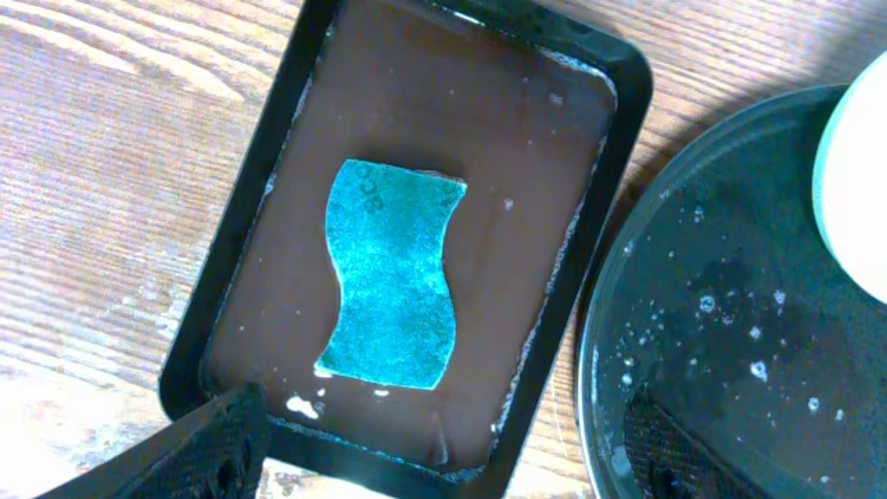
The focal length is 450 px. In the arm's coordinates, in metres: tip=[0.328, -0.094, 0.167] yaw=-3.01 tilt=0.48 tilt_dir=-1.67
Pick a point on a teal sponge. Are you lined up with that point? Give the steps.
Teal sponge: pixel (395, 277)
Where the gripper would land: (412, 310)
Offset right in the image ≈ -0.010 m
Offset up in the image ≈ 0.019 m
Image right, in the arm's axes = (cos(yaw), sin(yaw)) = (cos(-3.01), sin(-3.01)) = (-0.991, -0.131)
Image up, in the arm's axes = (-sin(yaw), cos(yaw)) = (0.131, -0.991)
Move = offset right × image right + offset up × image up = -0.010 × (-0.991, -0.131) + 0.019 × (0.131, -0.991) = (0.012, -0.018) m
Goal = tip + move = (0.328, -0.094) + (0.012, -0.018) = (0.340, -0.112) m
Distance to move = √(0.012² + (-0.018)²) = 0.022 m
Lined up (within 0.02 m)? 0.022 ≥ 0.02, so no
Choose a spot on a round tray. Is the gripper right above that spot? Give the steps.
Round tray: pixel (733, 305)
Where the gripper would land: (412, 310)
Offset right in the image ≈ 0.204 m
Offset up in the image ≈ 0.002 m
Image right, in the arm's axes = (cos(yaw), sin(yaw)) = (cos(-3.01), sin(-3.01)) = (-0.991, -0.131)
Image up, in the arm's axes = (-sin(yaw), cos(yaw)) = (0.131, -0.991)
Move = offset right × image right + offset up × image up = 0.204 × (-0.991, -0.131) + 0.002 × (0.131, -0.991) = (-0.202, -0.029) m
Goal = tip + move = (0.328, -0.094) + (-0.202, -0.029) = (0.126, -0.123) m
Distance to move = √((-0.202)² + (-0.029)²) = 0.204 m
Lined up (within 0.02 m)? 0.204 ≥ 0.02, so no
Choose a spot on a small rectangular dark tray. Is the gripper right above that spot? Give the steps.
Small rectangular dark tray: pixel (556, 165)
Where the gripper would land: (412, 310)
Offset right in the image ≈ 0.086 m
Offset up in the image ≈ 0.086 m
Image right, in the arm's axes = (cos(yaw), sin(yaw)) = (cos(-3.01), sin(-3.01)) = (-0.991, -0.131)
Image up, in the arm's axes = (-sin(yaw), cos(yaw)) = (0.131, -0.991)
Move = offset right × image right + offset up × image up = 0.086 × (-0.991, -0.131) + 0.086 × (0.131, -0.991) = (-0.074, -0.096) m
Goal = tip + move = (0.328, -0.094) + (-0.074, -0.096) = (0.254, -0.190) m
Distance to move = √((-0.074)² + (-0.096)²) = 0.121 m
Lined up (within 0.02 m)? 0.121 ≥ 0.02, so no
